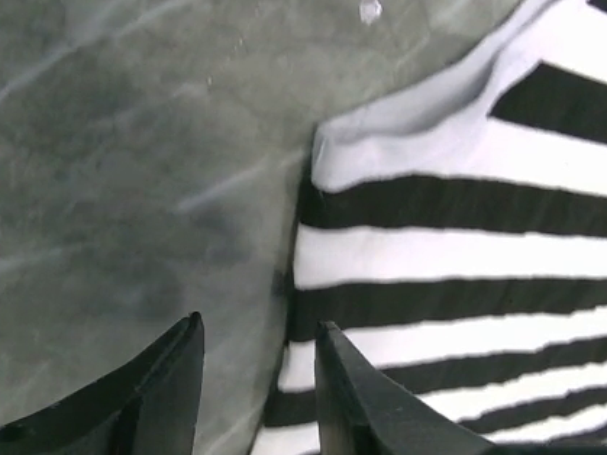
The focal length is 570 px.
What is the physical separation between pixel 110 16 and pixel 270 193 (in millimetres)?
58

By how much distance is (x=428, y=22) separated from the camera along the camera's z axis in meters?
0.150

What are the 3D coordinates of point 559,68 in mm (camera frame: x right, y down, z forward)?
(80, -49, 183)

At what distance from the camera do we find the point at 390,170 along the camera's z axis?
157mm

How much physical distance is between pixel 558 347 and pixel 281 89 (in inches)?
8.23

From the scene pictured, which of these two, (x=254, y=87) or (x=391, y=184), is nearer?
(x=254, y=87)

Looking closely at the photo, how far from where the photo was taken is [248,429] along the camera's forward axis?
0.190 m

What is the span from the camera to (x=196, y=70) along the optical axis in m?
0.124

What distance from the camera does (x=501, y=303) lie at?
231 mm

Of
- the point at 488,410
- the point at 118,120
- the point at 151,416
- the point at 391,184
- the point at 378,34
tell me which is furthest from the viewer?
the point at 488,410

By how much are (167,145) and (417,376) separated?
0.468 feet

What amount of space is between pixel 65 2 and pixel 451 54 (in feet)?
0.328

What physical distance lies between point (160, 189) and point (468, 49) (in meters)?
0.093

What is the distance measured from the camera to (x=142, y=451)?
0.083 metres

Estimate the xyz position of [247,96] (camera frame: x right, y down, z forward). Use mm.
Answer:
(-13, -30, 133)

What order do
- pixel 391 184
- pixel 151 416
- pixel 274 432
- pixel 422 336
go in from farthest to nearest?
1. pixel 422 336
2. pixel 274 432
3. pixel 391 184
4. pixel 151 416

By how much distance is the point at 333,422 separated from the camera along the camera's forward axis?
0.099 m

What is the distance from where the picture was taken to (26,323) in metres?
0.130

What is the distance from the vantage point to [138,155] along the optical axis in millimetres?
126

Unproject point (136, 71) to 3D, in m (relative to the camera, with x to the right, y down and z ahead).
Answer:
(-0.034, -0.032, 0.117)

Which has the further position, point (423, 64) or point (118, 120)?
point (423, 64)

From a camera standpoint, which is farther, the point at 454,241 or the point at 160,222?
the point at 454,241

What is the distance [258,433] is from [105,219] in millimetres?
103
